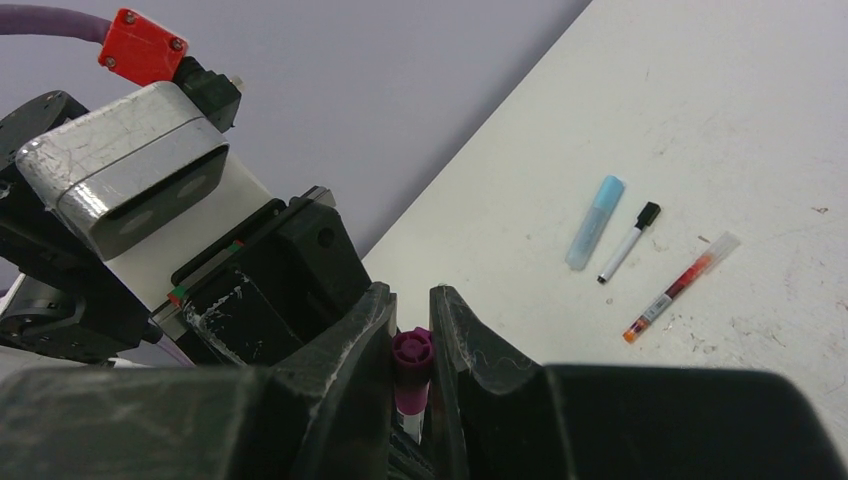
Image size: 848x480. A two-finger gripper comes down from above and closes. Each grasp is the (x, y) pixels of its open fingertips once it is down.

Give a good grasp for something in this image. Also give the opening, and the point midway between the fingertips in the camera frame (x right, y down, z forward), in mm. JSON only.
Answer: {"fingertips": [[580, 220], [612, 227]], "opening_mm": 40, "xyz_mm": [204, -18, 507]}

